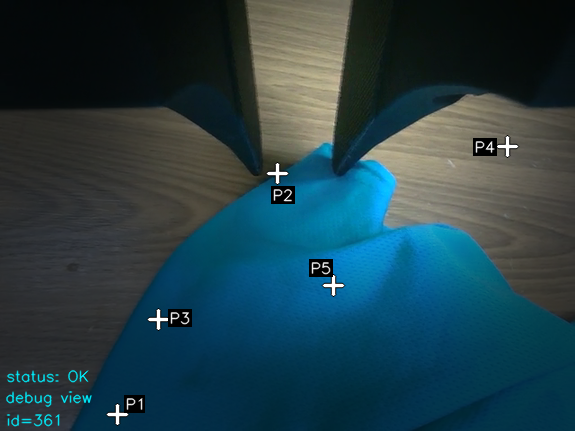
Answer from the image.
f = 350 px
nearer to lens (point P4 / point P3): Point P3.
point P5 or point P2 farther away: Point P2.
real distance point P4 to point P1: 0.223 m.
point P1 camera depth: 0.097 m.
